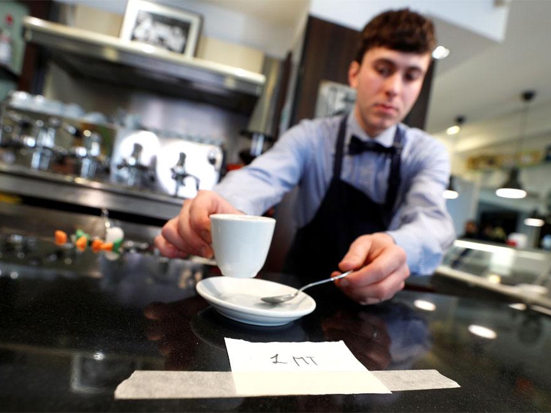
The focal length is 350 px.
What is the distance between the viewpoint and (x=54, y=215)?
1.44 meters

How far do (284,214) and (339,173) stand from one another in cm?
79

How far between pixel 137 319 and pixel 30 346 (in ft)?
0.43

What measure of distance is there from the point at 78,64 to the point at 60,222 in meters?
1.59

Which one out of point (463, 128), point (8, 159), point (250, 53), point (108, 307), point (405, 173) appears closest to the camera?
point (108, 307)

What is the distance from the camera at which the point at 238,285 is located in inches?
23.2

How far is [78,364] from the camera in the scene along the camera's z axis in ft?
0.97

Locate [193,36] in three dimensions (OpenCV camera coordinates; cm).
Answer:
(-54, -112, 225)

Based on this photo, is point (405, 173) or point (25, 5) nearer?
point (405, 173)

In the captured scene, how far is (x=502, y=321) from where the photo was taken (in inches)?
30.5

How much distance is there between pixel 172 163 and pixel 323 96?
108cm

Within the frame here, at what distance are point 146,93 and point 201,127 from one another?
1.70 ft

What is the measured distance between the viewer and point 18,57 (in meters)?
2.38

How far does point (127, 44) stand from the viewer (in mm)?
2042

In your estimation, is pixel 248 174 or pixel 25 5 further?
pixel 25 5

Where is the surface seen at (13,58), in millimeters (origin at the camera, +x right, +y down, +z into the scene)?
(-1847, -1044, 2376)

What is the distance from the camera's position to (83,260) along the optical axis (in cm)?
68

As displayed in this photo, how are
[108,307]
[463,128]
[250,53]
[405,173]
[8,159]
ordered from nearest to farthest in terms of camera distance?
[108,307] < [405,173] < [8,159] < [250,53] < [463,128]

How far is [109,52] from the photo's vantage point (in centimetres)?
211

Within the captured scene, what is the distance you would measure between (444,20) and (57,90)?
2.76 meters

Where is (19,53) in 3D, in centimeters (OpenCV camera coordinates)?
(-181, -108, 238)

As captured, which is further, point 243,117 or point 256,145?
point 243,117

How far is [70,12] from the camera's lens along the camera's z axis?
227 cm
